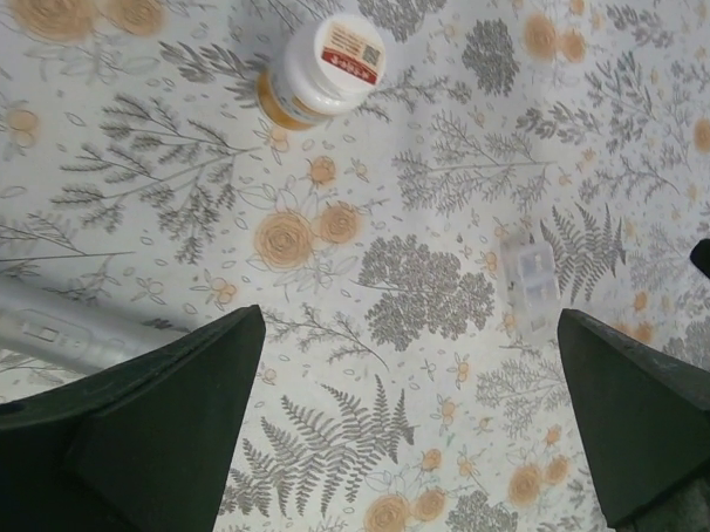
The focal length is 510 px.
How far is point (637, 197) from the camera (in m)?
0.527
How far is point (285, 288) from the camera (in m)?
0.349
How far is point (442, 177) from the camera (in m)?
0.406
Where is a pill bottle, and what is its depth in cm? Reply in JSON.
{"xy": [321, 77], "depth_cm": 24.6}
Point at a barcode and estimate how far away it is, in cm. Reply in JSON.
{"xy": [370, 56], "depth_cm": 25.4}
